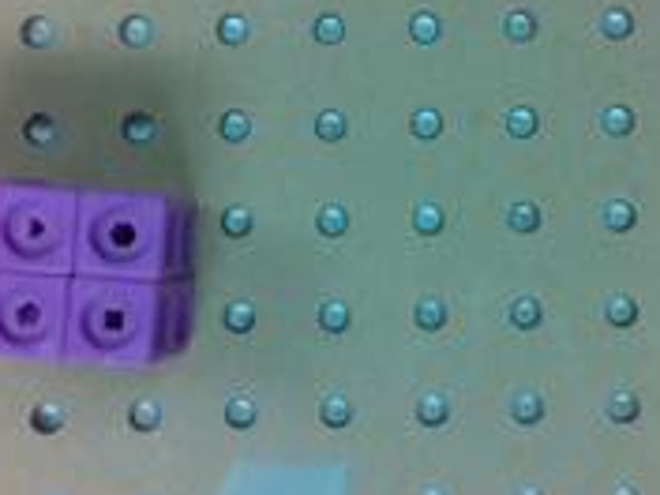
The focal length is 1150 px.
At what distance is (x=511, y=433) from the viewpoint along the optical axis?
12.07 inches

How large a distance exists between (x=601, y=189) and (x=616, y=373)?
49 mm

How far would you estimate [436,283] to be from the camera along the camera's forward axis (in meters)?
0.305

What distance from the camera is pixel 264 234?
30.7 centimetres

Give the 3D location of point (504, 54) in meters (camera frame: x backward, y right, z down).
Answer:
(-0.300, 0.046, -0.051)

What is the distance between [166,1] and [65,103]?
3.8 cm

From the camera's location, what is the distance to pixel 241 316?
1.013 feet

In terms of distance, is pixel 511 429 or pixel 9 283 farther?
pixel 511 429

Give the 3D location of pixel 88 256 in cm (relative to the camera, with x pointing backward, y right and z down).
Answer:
(-27.4, -5.6, 0.2)

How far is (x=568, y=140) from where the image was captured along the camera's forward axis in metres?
0.300

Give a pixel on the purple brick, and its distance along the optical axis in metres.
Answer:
(39, 268), 0.275 metres

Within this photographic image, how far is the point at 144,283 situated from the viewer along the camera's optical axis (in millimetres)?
274

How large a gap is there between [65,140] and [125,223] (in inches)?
1.78

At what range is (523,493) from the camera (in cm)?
30.8

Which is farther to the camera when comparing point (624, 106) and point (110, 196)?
point (624, 106)

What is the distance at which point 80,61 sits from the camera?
1.007ft

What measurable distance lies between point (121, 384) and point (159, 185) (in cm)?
5.4

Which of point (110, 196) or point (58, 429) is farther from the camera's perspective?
point (58, 429)
